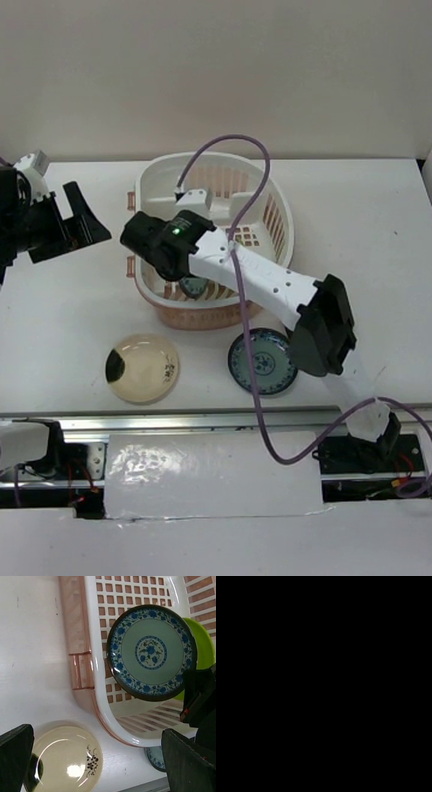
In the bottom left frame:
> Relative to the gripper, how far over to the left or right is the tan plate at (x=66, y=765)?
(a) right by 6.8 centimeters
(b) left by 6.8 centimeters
(b) left by 6.8 centimeters
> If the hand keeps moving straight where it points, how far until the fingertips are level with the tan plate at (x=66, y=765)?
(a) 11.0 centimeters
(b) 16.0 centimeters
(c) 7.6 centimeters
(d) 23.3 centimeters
(a) 11.0 centimeters
